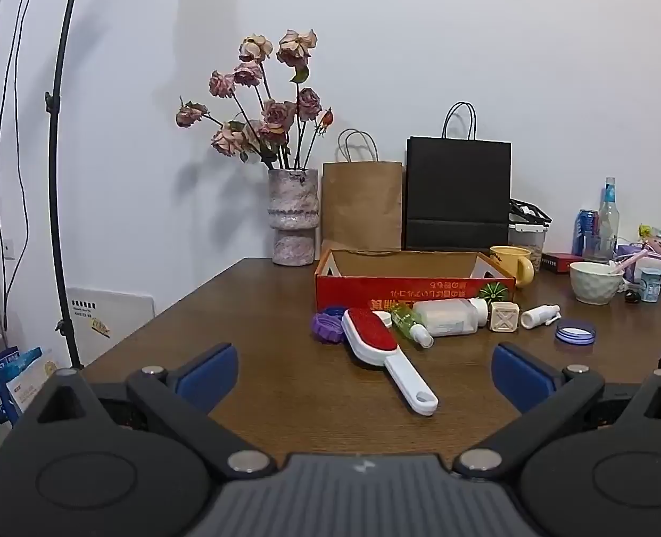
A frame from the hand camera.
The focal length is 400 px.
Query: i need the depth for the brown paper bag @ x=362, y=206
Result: About 97.3 centimetres.
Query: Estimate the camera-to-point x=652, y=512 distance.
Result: About 3.5 centimetres.
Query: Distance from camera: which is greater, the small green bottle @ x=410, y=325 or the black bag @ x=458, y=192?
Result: The black bag.
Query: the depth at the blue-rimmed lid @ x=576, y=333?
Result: About 50.3 centimetres.
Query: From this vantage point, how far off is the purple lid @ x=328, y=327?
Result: About 53.4 centimetres.
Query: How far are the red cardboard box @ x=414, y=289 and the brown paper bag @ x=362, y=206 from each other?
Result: About 41.0 centimetres.
